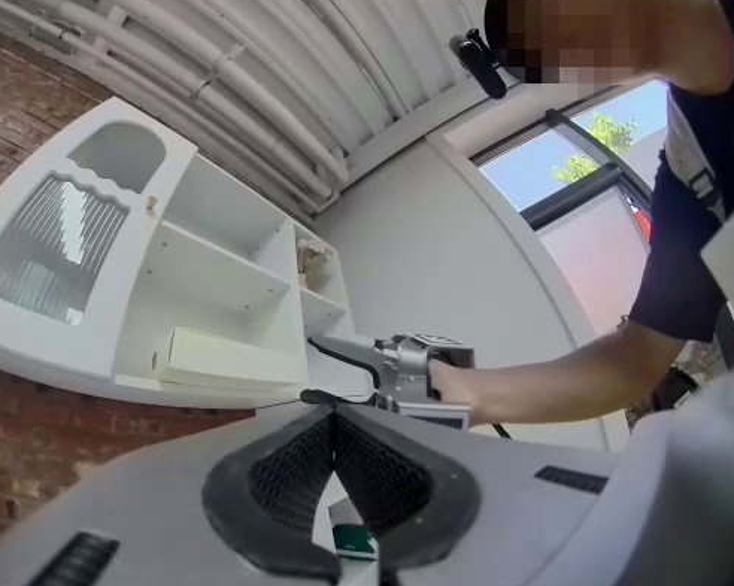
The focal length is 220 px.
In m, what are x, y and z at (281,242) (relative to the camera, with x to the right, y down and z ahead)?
(-0.321, -0.193, 0.794)

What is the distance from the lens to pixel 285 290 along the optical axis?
2.216 ft

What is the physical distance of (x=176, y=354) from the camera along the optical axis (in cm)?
23.6

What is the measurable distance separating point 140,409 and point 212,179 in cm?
73.6

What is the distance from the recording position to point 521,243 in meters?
0.984

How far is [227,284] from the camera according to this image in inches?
22.73

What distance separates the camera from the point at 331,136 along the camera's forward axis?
154.6cm

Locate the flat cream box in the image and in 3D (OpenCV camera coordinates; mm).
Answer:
(229, 357), at (-215, 104, 307)

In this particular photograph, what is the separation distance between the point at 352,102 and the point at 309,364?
1.784 m

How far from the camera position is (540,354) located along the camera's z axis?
0.818 m

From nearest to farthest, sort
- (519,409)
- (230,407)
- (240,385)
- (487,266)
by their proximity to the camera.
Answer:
(519,409)
(240,385)
(230,407)
(487,266)

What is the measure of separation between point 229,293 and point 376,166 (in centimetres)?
158.6

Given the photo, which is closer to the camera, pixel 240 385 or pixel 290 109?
pixel 240 385

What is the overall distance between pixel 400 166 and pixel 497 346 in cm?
137.4

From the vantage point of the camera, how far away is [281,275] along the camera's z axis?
722 millimetres

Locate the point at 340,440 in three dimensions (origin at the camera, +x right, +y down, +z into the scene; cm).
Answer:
(-1.1, 7.0, 9.5)

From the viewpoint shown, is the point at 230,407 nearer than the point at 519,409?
No

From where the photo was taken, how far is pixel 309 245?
2.926ft
